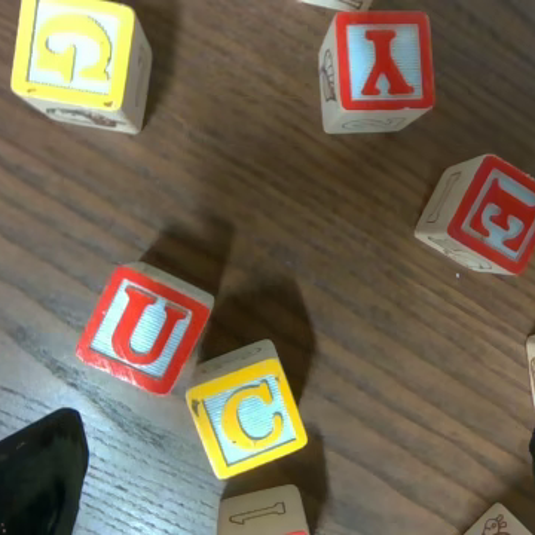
the block at column 240, row 400 left/right from fingers = 19 mm to the left
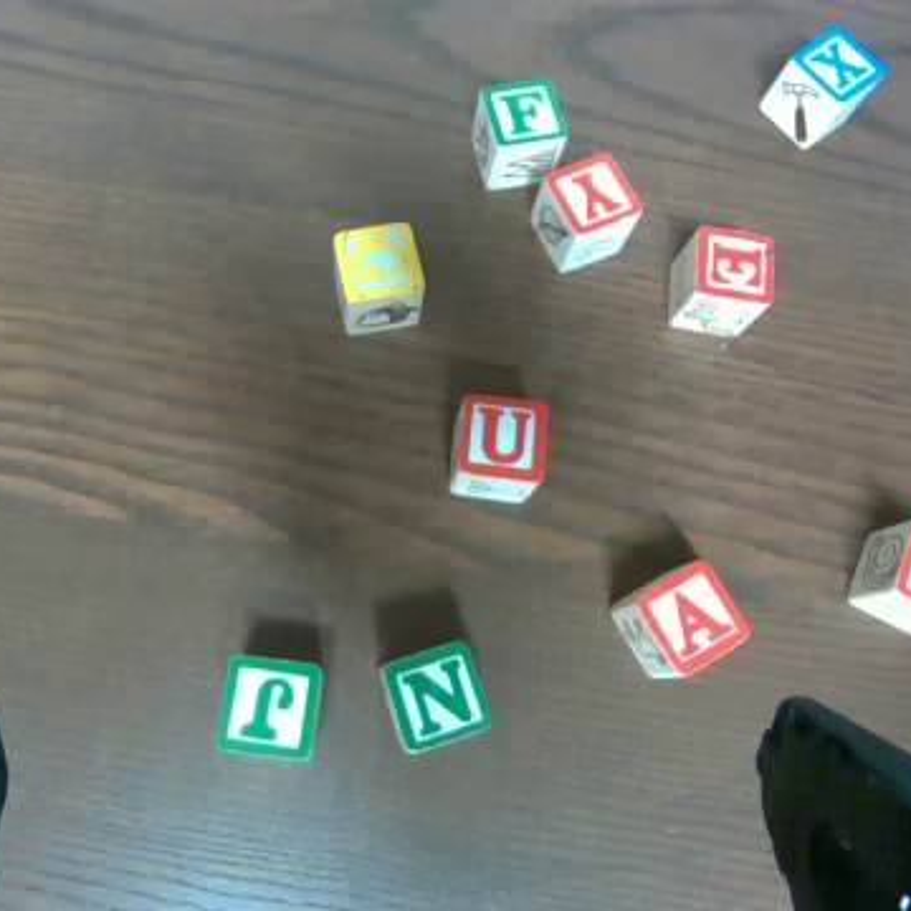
the green-edged block at column 433, row 681 left/right from fingers = 19 mm to the right
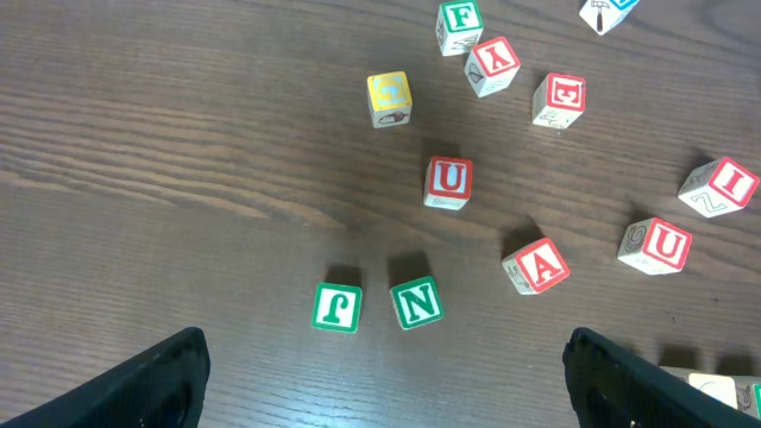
the green-edged block at column 419, row 308 left/right from fingers = 24 mm to the right
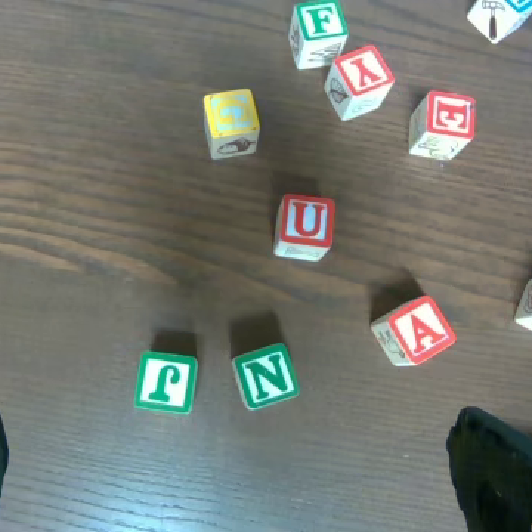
the green-edged block at column 265, row 371 left/right from fingers = 23 mm to the right
